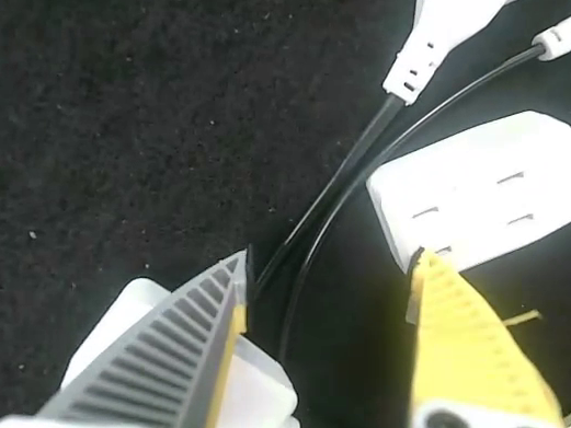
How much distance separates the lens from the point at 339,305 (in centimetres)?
13.8

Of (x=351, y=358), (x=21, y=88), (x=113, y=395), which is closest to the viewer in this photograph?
(x=113, y=395)

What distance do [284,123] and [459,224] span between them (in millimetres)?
49

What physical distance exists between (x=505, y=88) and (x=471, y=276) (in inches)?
2.00

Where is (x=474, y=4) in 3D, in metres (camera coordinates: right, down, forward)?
(0.044, -0.049, 0.114)

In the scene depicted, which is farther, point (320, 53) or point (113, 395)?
point (320, 53)

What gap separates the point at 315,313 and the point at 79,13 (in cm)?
9.5

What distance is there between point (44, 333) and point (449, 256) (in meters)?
0.103

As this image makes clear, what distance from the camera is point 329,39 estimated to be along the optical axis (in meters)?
0.121

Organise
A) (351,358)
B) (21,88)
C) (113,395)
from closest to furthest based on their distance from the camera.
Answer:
1. (113,395)
2. (21,88)
3. (351,358)

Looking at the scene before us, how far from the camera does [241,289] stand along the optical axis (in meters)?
0.118

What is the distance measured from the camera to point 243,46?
0.392ft

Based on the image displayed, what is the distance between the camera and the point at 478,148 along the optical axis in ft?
0.390

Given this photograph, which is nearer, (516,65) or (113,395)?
(113,395)

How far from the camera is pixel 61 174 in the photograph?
0.402ft

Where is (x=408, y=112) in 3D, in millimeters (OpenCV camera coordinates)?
(31, -26, 126)

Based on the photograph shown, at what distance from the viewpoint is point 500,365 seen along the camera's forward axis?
0.277 feet

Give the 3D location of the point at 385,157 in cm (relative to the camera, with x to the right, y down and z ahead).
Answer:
(2.5, -1.4, 12.4)

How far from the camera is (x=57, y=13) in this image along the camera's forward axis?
0.114m

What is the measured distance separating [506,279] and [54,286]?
12.0 cm

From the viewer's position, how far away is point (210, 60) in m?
0.119

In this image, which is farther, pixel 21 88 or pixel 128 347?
pixel 21 88

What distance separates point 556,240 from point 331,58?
0.079 meters
